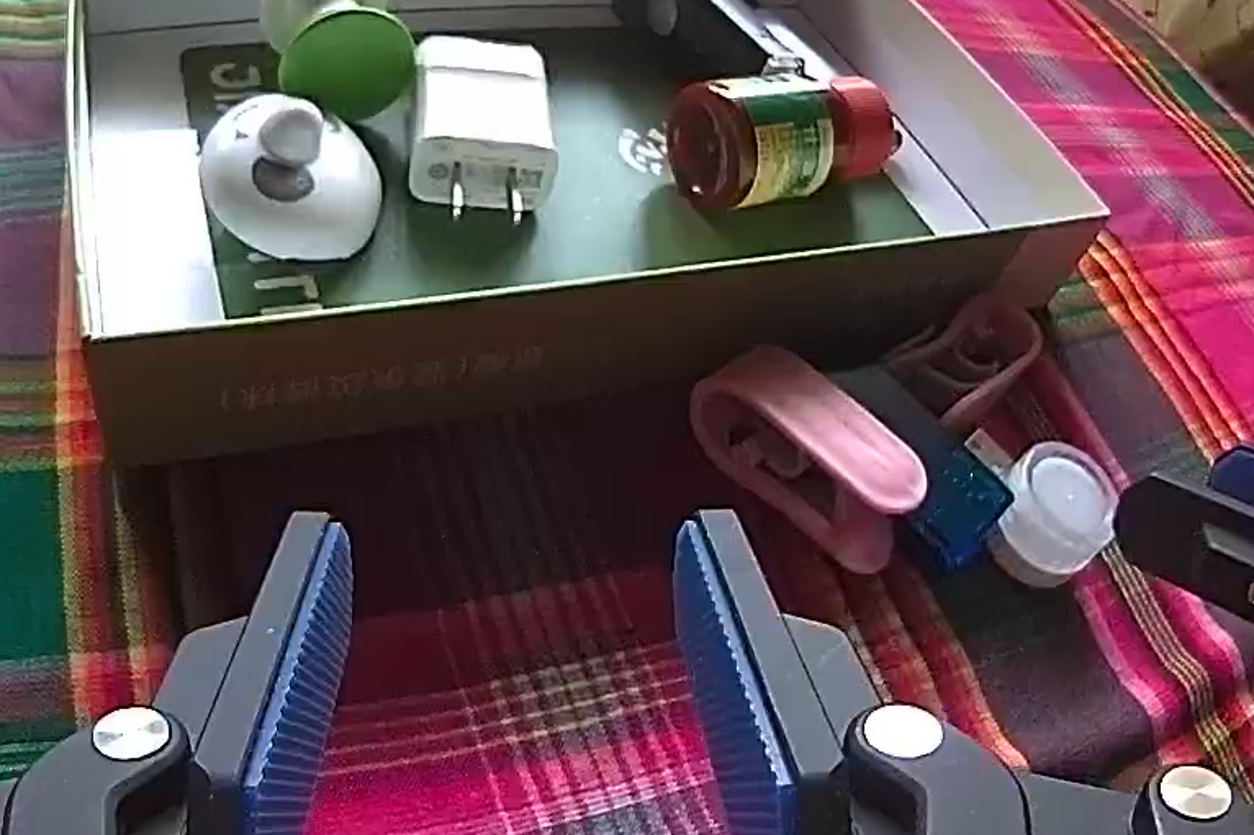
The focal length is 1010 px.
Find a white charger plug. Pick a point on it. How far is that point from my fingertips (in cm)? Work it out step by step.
Where the fingertips would meet: at (503, 543), depth ≈ 13.1 cm
White charger plug: at (482, 121), depth ≈ 22.5 cm
Ahead = object depth - fingertip depth = 22.5 - 13.1 = 9.4 cm
Right of the fingertips ≈ -0.5 cm
Down from the fingertips ≈ -7.0 cm
Straight-line distance = √(ahead² + right² + down²) = √(9.4² + (-0.5)² + (-7.0)²) = 11.7 cm
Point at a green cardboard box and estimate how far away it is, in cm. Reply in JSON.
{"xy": [341, 370], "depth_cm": 16.7}
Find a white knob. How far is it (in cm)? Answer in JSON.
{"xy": [290, 187], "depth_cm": 19.9}
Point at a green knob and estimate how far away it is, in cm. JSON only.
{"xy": [341, 54], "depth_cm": 22.9}
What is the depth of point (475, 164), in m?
0.224
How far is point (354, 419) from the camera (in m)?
0.178
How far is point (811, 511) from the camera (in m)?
0.182
